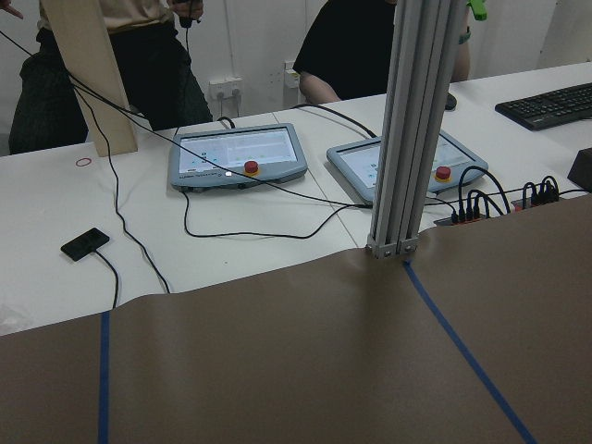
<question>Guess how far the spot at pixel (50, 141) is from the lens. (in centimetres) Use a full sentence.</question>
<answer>The estimated depth of the spot at pixel (50, 141) from the camera is 118.8 cm.</answer>
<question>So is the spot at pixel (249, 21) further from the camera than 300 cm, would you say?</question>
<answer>no</answer>
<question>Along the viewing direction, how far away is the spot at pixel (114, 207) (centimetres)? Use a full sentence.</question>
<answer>The scene depth at the spot at pixel (114, 207) is 89.8 cm.</answer>
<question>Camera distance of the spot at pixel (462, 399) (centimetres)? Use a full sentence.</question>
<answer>By my estimate, the spot at pixel (462, 399) is 45.2 cm from the camera.</answer>
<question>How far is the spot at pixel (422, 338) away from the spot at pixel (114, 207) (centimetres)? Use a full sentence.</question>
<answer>Between the spot at pixel (422, 338) and the spot at pixel (114, 207), the distance is 67.8 cm.</answer>
